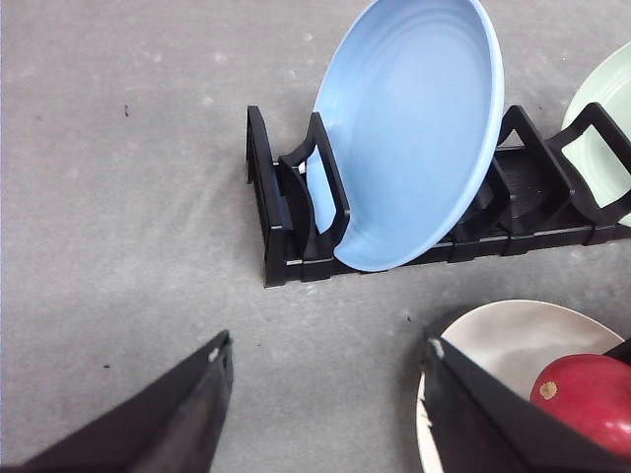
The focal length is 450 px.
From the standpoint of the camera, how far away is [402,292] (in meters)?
0.373

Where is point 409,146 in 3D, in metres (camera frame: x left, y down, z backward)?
(-0.059, -0.066, -0.327)

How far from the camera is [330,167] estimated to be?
0.333 meters

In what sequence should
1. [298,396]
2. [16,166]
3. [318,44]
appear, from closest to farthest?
1. [298,396]
2. [16,166]
3. [318,44]

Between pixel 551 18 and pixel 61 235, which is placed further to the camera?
pixel 551 18

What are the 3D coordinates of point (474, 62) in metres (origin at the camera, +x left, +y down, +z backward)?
(-0.089, -0.105, -0.274)

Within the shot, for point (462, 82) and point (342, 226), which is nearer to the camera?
point (462, 82)

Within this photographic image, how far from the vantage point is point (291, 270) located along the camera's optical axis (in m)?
0.352

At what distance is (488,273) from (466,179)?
167 millimetres

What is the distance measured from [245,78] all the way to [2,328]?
1.091 ft

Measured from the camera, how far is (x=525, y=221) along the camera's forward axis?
398 mm

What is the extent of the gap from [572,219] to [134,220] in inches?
15.24

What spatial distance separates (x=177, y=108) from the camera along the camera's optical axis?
45.4 cm

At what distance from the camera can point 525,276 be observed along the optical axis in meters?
0.401

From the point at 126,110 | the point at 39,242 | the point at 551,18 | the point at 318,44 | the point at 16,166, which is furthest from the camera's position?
the point at 551,18

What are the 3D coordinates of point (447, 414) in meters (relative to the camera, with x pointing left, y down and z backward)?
(-0.027, 0.041, -0.103)

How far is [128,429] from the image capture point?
0.256ft

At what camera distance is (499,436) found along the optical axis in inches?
3.10

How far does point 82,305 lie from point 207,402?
0.269 m

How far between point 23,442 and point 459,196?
299 millimetres

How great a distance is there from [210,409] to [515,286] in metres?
0.346

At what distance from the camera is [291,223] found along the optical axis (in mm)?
377

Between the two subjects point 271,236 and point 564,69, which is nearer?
point 271,236
